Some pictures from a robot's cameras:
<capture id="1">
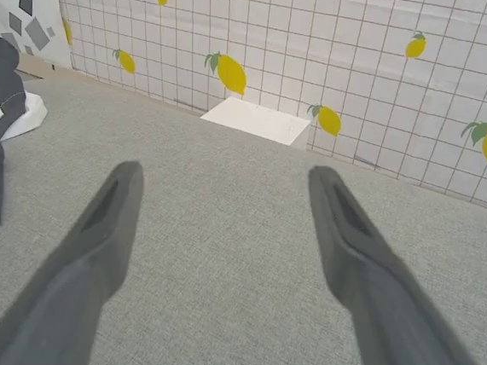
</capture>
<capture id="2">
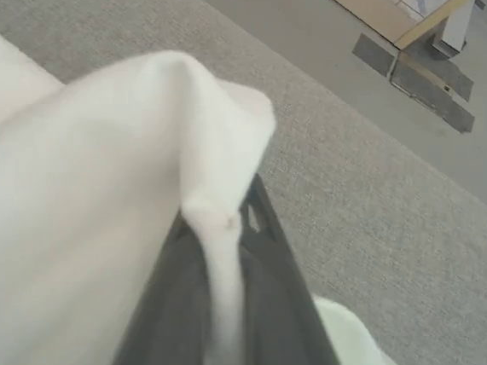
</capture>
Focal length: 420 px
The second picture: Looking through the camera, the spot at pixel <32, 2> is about 160 millimetres away.
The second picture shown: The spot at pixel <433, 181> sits 225 millimetres from the camera.
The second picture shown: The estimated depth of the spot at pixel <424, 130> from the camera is 733 millimetres.
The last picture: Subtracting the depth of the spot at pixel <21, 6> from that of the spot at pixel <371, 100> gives 548 millimetres.
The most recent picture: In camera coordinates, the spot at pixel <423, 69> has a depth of 762 millimetres.
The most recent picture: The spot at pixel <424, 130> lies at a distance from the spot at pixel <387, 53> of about 148 millimetres.
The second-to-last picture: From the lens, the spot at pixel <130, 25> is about 1093 millimetres away.
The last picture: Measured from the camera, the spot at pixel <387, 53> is 742 millimetres away.
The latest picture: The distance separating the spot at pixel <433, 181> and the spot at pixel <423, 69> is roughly 617 millimetres.
